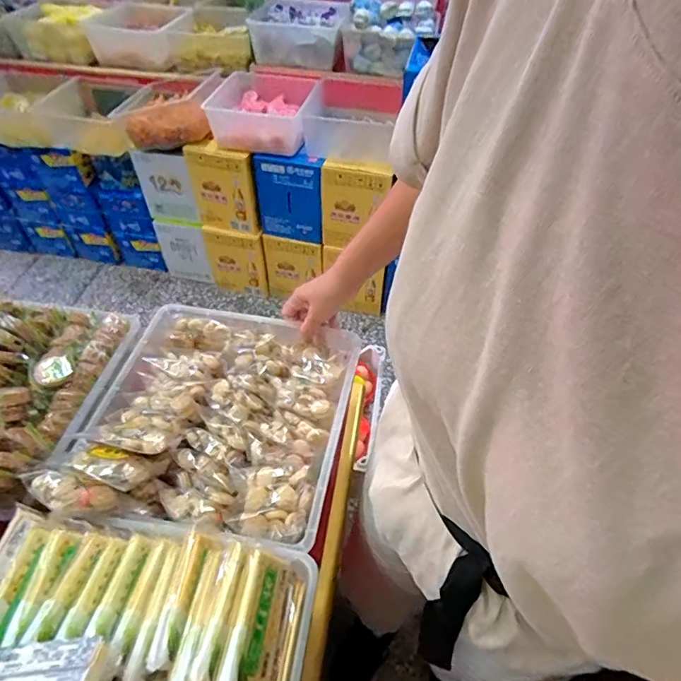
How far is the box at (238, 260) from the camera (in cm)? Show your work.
Opposite edges: (234, 231), (234, 290)
Actual size ≈ 23.2 cm
Size in pixels = 290 − 231 = 59 px
Focal length ≈ 470 px
Distance = focal length × actual size ÷ size in pixels = 470 × 23.2 ÷ 59 = 184.8 cm
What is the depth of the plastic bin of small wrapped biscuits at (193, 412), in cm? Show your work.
Opposite edges: (24, 476), (319, 518)
Actual size ≈ 36.3 cm
Size in pixels = √((319 − 24)² + (518 − 476)²) = 298 px
Distance = focal length × actual size ÷ size in pixels = 470 × 36.3 ÷ 298 = 57.3 cm
